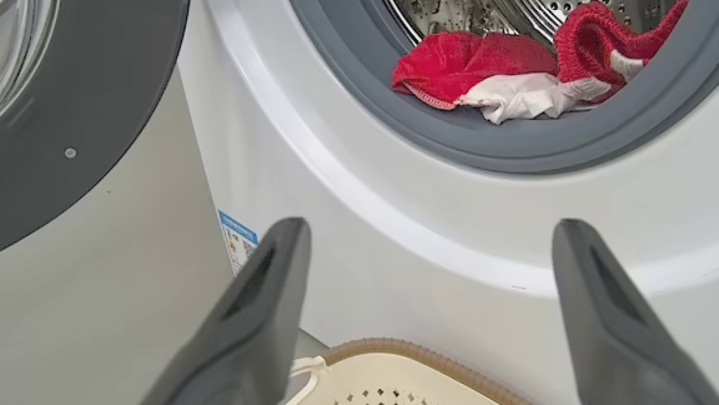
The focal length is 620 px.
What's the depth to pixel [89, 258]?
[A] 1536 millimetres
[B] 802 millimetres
B
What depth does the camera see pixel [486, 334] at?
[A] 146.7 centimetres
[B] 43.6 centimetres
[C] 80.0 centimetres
B
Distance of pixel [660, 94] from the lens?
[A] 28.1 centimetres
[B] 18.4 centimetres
A
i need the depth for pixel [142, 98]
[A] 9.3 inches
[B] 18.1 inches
B
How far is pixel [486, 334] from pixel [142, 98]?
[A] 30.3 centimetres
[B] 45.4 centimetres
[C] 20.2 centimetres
A
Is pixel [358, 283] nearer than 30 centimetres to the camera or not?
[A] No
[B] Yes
A
